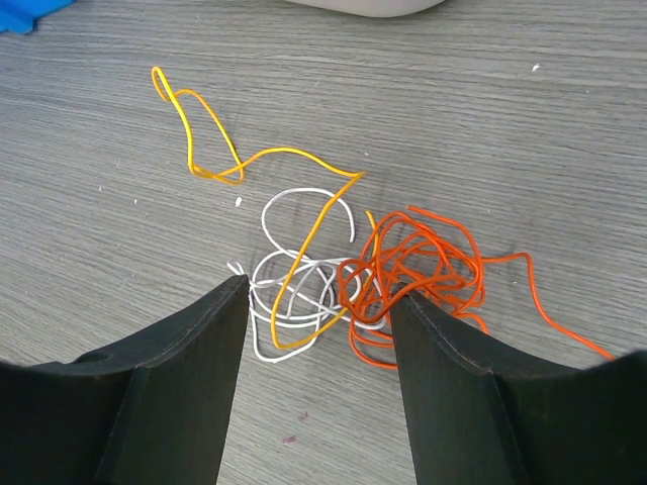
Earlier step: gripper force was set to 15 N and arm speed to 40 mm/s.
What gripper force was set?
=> 15 N
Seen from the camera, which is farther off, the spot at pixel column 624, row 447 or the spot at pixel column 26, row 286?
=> The spot at pixel column 26, row 286
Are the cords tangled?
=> Yes, they're tangled together.
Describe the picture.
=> A gripper's two dark fingers reach toward a tangle of coloured cords on a grey, wood-grained surface.
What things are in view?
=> Orange-red, yellow and white cords, two dark gripper fingers, a blue object and a pale rounded object on a grey surface.
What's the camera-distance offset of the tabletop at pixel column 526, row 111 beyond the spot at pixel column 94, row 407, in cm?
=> Roughly 13.7 cm
